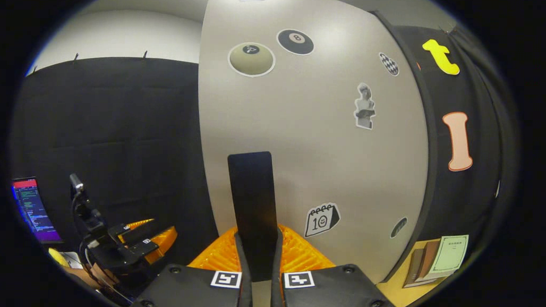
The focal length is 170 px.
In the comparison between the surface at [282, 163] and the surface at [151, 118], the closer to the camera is the surface at [282, 163].
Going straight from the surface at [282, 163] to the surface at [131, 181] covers 0.479 m.
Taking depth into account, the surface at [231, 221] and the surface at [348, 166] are 0.129 m apart.
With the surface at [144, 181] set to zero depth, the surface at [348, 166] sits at -0.222 m.
